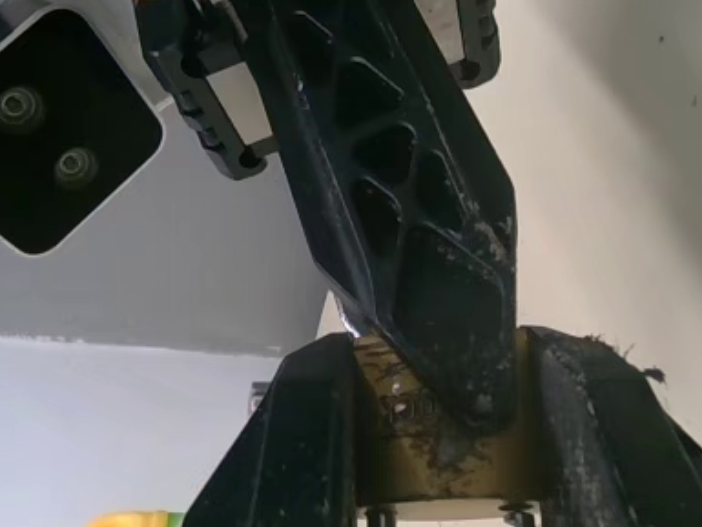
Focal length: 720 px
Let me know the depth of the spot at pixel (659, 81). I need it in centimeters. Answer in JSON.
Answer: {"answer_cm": 20.4}
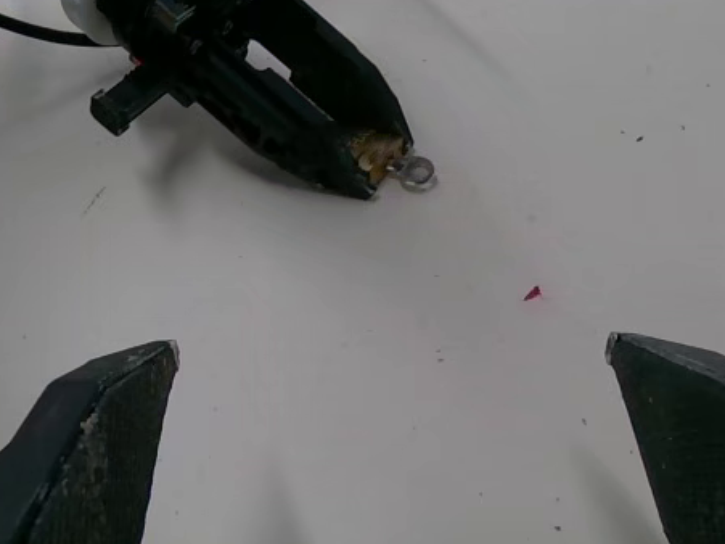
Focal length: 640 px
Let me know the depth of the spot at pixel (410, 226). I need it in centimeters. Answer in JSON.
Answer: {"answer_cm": 19.8}
